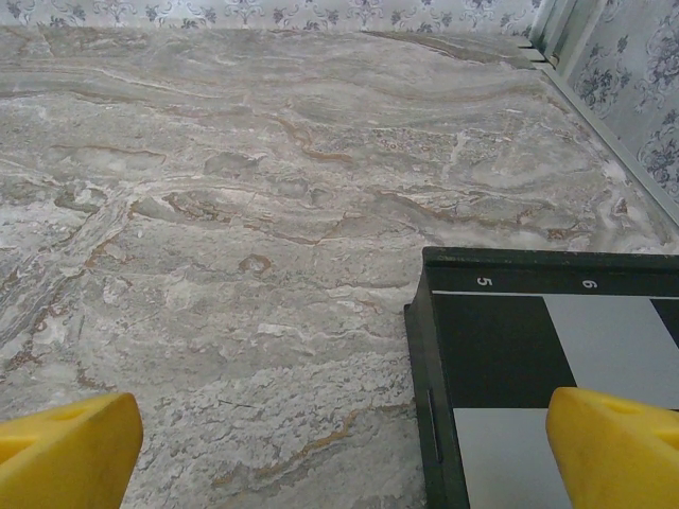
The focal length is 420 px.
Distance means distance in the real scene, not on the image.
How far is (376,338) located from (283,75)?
0.745 feet

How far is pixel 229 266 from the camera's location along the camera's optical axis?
0.196 metres

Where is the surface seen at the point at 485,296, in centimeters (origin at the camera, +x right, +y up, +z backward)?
(5.0, -1.5, -14.5)

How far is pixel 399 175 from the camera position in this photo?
0.247m

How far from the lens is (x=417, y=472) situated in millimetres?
144

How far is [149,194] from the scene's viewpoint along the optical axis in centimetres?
22.3

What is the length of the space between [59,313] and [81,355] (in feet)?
0.081

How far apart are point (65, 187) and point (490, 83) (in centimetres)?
30.6

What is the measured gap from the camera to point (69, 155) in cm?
23.7

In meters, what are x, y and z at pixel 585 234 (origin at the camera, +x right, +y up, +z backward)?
(0.133, 0.010, -0.225)

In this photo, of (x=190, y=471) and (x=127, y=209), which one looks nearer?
(x=190, y=471)

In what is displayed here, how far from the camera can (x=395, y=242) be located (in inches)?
8.37

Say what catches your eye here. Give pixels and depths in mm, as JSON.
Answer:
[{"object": "checkerboard", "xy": [510, 340], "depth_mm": 134}]

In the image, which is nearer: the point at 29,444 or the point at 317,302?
the point at 29,444

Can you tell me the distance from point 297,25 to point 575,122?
0.247m

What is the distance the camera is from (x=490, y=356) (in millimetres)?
130

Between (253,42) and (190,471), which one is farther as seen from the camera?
(253,42)

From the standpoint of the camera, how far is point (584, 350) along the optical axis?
133mm
